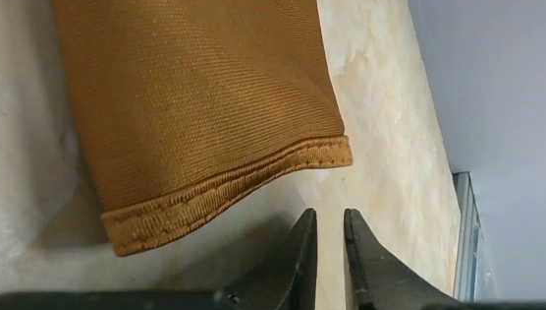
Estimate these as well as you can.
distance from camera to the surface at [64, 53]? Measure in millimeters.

84 mm

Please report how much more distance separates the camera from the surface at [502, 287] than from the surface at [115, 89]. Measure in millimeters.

502 mm

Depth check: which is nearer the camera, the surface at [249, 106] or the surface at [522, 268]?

the surface at [249, 106]

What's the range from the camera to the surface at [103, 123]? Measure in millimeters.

80 mm

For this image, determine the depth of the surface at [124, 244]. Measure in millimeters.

77 mm

